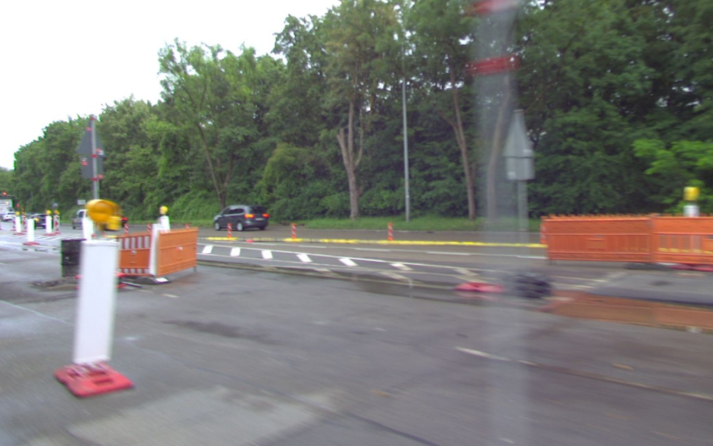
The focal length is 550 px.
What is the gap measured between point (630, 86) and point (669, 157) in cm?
376

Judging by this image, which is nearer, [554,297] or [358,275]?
[554,297]

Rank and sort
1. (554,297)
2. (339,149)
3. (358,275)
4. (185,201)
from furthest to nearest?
1. (185,201)
2. (339,149)
3. (358,275)
4. (554,297)

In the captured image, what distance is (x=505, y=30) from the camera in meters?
2.03

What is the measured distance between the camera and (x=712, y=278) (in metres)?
9.47

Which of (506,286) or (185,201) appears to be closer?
(506,286)

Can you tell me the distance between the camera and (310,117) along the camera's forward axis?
48.9 m

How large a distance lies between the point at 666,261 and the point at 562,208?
46.8 feet

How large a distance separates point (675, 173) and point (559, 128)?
17.4ft

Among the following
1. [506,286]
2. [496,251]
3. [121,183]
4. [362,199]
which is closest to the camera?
[506,286]

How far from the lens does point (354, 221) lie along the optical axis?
3331 centimetres

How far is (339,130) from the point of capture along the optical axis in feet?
122

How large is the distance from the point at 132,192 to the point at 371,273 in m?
50.8

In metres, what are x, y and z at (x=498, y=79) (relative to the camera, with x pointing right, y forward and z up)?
(0.54, 2.06, 0.53)

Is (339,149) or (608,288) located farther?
(339,149)

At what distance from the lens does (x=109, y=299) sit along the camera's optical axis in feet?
34.2

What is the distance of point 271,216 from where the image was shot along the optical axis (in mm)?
35720

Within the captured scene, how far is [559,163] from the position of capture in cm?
2423

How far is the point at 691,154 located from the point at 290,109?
27654 mm

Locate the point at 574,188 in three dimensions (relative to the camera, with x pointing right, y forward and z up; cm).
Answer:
(979, 2418, 151)

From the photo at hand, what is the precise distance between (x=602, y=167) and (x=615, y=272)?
511 inches

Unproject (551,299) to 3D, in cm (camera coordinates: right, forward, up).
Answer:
(306, 848, -117)

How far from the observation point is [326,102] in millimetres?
38153
